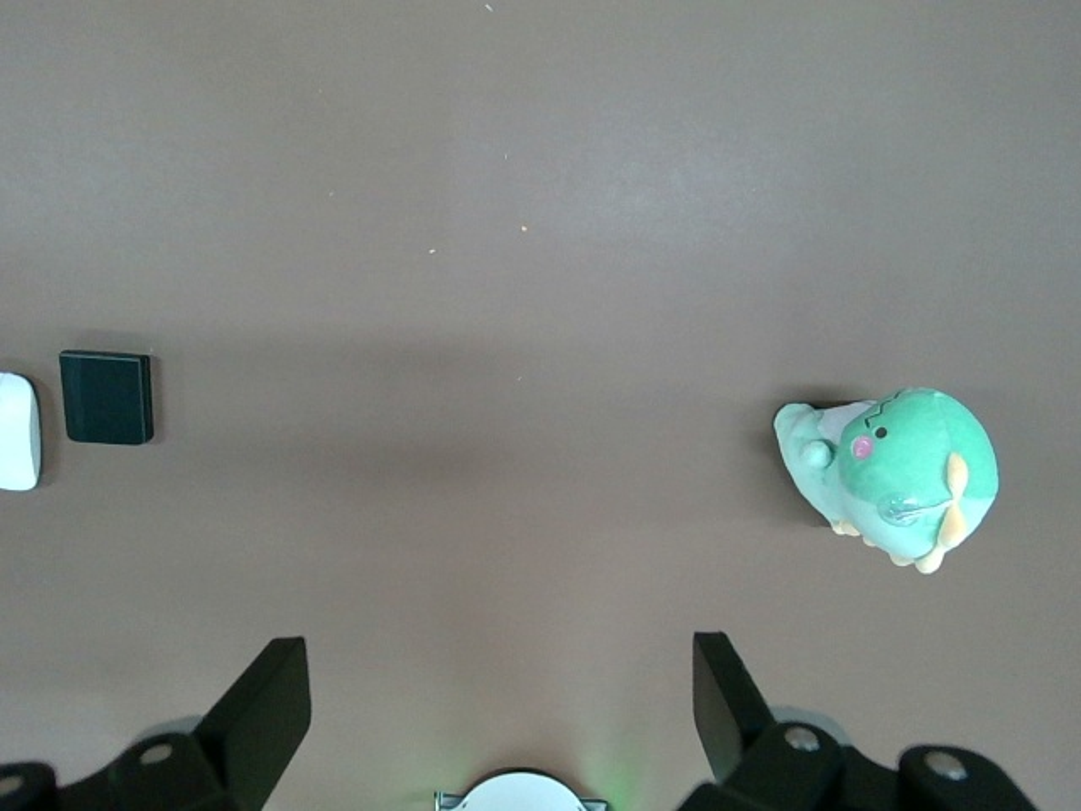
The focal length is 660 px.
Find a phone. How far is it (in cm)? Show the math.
Location: (107, 396)
Endpoints: (106, 352), (106, 443)
Apparent size = 443 - 352 = 91 px
True size ≈ 8.5 cm
Depth = focal length * true size / apparent size = 660 * 8.5 / 91 = 61.6 cm
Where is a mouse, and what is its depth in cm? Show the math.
Location: (16, 433)
Endpoints: (21, 375), (21, 490)
Apparent size = 490 - 375 = 115 px
True size ≈ 11.0 cm
Depth = focal length * true size / apparent size = 660 * 11.0 / 115 = 63.1 cm
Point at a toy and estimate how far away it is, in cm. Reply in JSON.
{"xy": [890, 472], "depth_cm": 45.5}
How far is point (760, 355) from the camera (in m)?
0.600
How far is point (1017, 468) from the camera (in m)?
0.627
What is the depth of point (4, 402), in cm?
58.5
